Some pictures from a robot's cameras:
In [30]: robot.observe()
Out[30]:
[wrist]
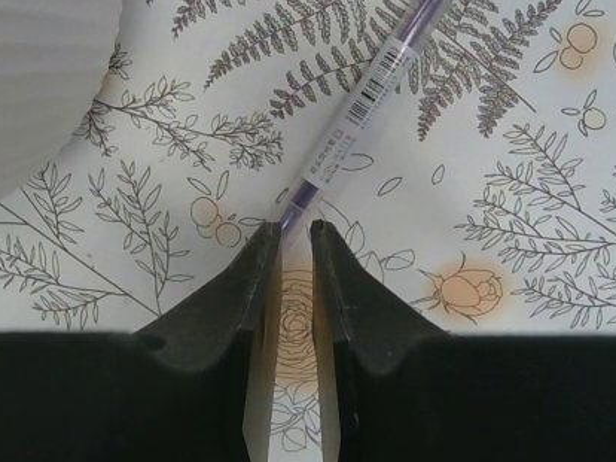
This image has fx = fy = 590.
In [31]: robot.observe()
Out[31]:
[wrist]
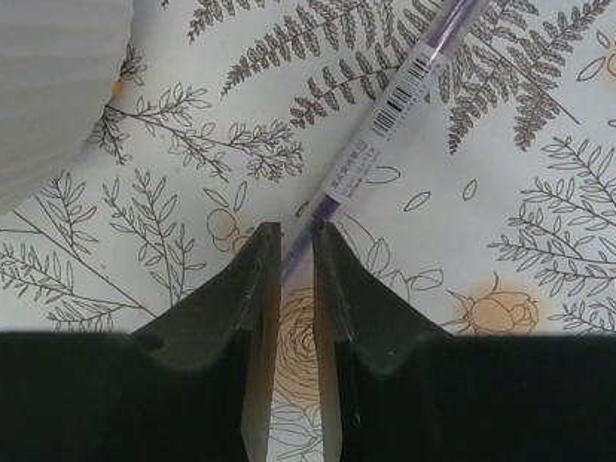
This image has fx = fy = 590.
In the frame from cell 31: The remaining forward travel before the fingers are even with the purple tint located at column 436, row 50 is 0.038 m.
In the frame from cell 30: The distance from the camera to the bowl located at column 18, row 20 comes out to 0.102 m.
